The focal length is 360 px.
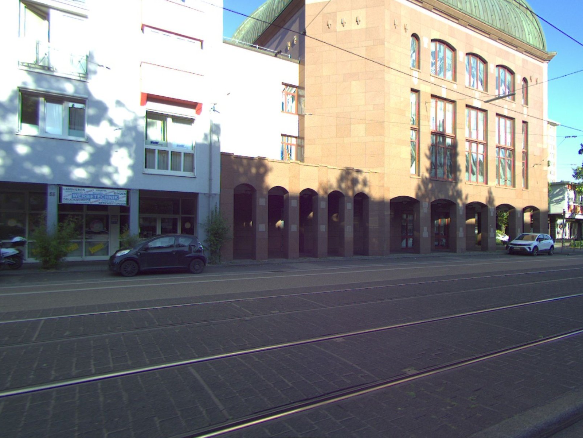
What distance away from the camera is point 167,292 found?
10234 mm

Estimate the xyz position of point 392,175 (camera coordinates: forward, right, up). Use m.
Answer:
(22.21, 6.32, 2.63)

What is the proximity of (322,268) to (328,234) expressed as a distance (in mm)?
6980

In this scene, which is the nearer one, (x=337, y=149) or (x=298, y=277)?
(x=298, y=277)

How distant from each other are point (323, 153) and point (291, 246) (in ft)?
22.3

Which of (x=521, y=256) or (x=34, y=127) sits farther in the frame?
(x=521, y=256)

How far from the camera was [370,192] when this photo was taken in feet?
69.6

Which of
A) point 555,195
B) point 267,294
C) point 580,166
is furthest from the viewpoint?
point 555,195

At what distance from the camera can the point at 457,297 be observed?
816cm

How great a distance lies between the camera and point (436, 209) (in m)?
28.6

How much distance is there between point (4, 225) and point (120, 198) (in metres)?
6.84

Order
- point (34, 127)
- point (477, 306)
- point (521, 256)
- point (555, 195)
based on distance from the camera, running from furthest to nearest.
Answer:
point (555, 195) → point (521, 256) → point (34, 127) → point (477, 306)

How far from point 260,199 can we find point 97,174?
7.02 m

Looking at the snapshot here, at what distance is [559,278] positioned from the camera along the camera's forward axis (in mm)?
11291

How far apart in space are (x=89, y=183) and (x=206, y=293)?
781 cm

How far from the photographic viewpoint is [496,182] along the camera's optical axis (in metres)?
28.0

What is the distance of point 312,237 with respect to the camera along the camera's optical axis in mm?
19532

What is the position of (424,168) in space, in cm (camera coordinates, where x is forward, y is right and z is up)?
(2358, 884, 320)

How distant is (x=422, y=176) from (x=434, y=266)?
28.5 ft

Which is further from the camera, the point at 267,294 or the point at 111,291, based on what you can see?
the point at 111,291

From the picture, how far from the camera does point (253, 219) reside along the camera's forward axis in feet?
58.1

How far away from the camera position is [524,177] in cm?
2968

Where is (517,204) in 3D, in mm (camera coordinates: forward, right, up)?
(28910, 18465, 1104)
